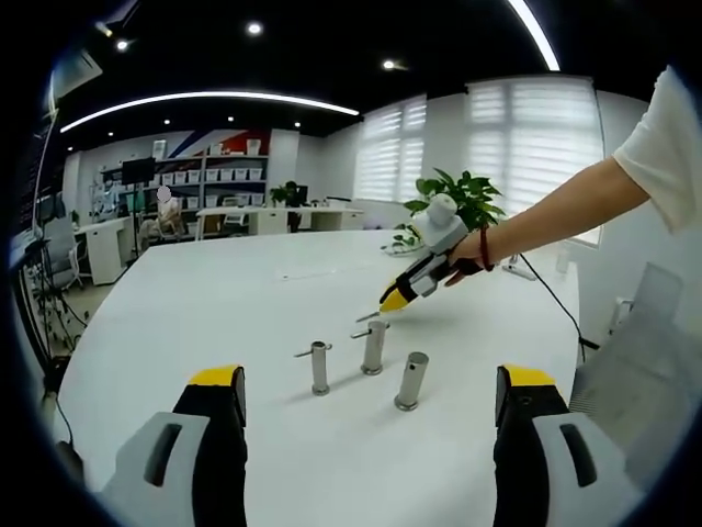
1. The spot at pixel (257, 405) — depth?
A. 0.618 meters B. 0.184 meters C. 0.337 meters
B. 0.184 meters
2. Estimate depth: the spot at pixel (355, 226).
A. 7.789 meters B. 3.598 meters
B. 3.598 meters
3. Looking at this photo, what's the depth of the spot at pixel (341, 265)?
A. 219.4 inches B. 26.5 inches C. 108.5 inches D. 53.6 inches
B. 26.5 inches
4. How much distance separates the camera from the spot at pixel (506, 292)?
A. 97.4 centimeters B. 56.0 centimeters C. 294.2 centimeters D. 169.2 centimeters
B. 56.0 centimeters
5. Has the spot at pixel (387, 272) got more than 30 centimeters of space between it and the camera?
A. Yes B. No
A. Yes
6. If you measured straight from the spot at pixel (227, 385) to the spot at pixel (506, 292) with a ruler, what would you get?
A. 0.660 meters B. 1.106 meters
A. 0.660 meters
